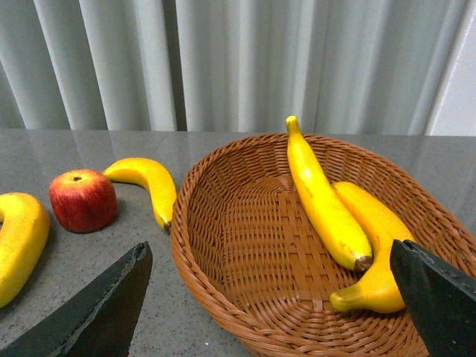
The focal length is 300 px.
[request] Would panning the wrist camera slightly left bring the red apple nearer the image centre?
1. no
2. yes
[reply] 2.
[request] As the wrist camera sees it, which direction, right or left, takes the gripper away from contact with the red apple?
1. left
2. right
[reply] 2.
